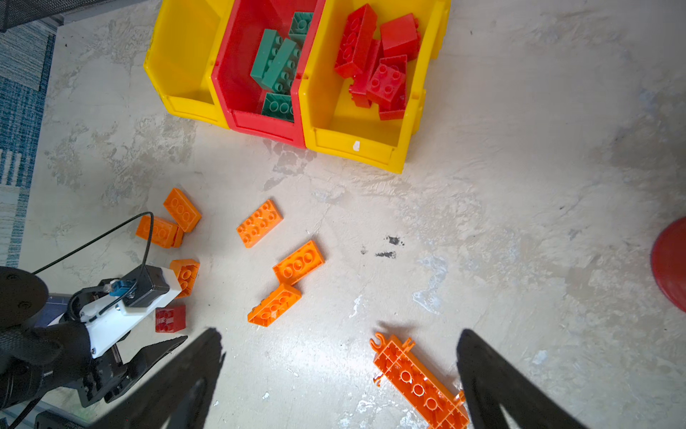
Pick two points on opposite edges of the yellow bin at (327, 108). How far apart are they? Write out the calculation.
Real size ≈ 11.9 cm
Opposite edges: (310, 55), (423, 87)
Apparent size = √((423 - 310)² + (87 - 55)²) = 117 px
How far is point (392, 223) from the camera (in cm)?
29.0
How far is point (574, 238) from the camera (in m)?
0.24
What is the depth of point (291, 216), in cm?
32.8
